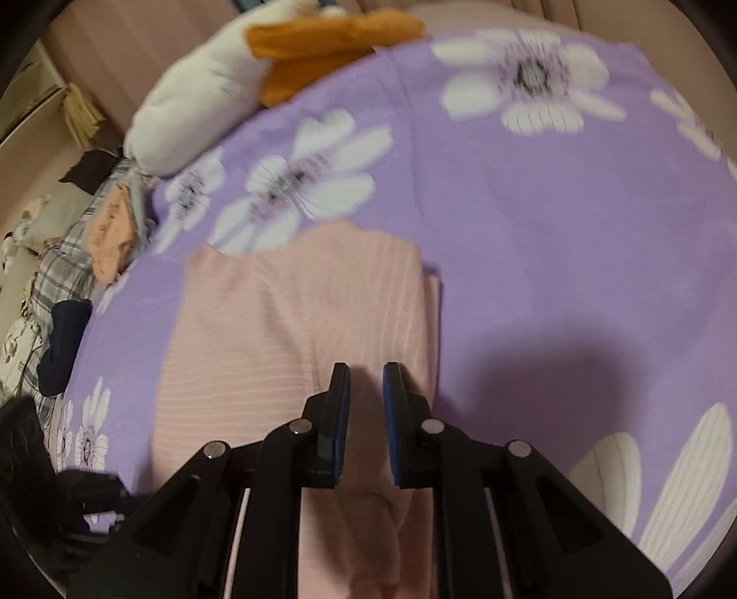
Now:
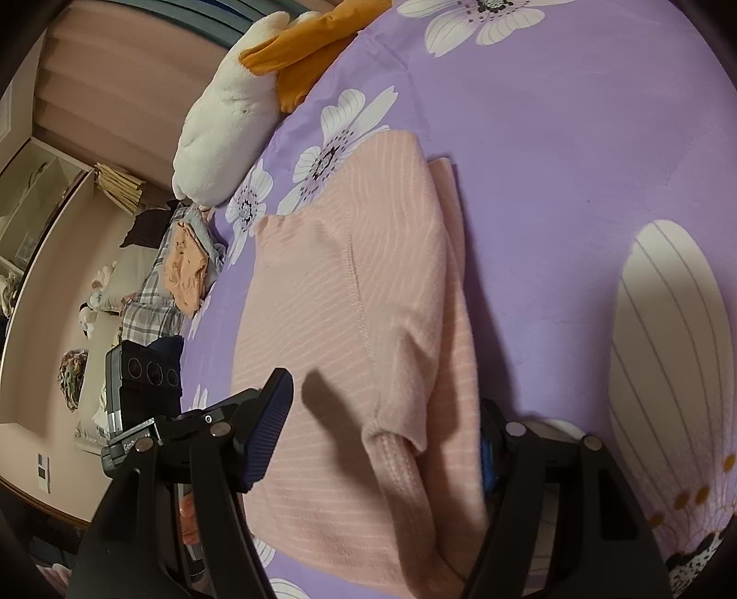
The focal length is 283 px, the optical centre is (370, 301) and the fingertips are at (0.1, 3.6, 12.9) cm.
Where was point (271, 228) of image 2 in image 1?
[209, 267]
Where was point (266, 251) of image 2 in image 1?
[200, 295]
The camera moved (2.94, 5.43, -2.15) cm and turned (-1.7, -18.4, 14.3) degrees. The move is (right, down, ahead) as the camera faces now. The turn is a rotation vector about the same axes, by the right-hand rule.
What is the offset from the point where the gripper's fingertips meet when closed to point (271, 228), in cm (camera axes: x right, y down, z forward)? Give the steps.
Same point in image 1: (209, 267)
Lens distortion: too large to triangulate
Depth by eye ~ 23.0 cm
Right of the camera ~ -8.6 cm
Down from the camera ~ -6.4 cm
Offset = (right, down, depth) - fingertips = (-8.6, -6.4, 23.0) - (0.1, 3.6, 12.9) = (-8.7, -10.0, 10.1) cm
Would closing now pinch that exact spot? no
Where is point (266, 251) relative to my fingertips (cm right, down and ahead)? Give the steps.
Same point in image 1: (200, 295)
Lens distortion: too large to triangulate
Depth by eye ~ 22.2 cm
Right of the camera ~ -8.6 cm
Down from the camera ~ -4.2 cm
Offset = (right, down, depth) - fingertips = (-8.6, -4.2, 22.2) - (0.1, 3.6, 12.9) = (-8.7, -7.8, 9.3) cm
Would closing now pinch that exact spot? no
